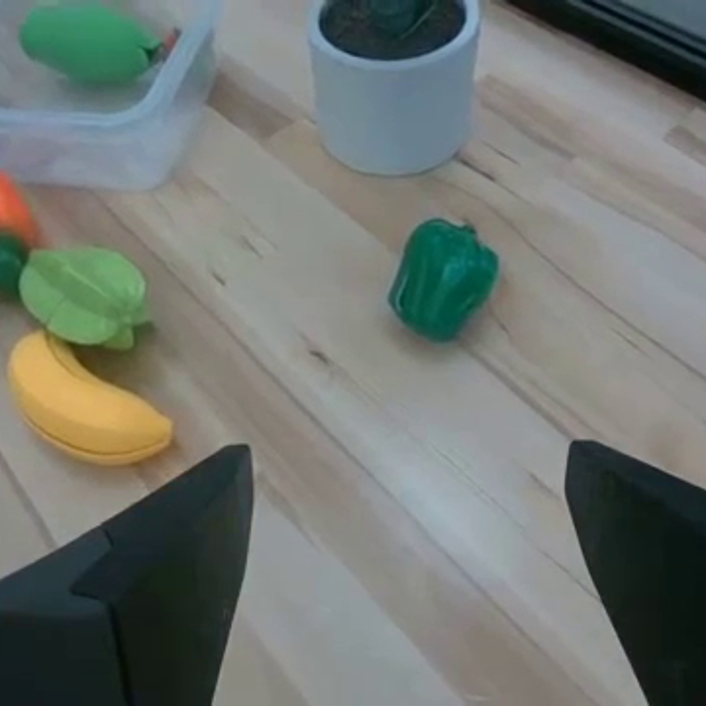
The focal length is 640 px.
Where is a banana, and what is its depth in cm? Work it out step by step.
Position in the image: (89, 418)
Edges: (55, 446), (102, 381)
Apparent size = sqrt((102 - 55)^2 + (446 - 381)^2) = 80 px
Physical size: about 3.5 cm
Distance from the camera = focal length * physical size / apparent size = 640 * 3.5 / 80 = 28.0 cm
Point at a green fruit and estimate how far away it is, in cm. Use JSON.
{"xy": [85, 40], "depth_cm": 41.0}
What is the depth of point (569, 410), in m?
0.30
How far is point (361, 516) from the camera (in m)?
0.28
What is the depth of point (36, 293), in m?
0.32
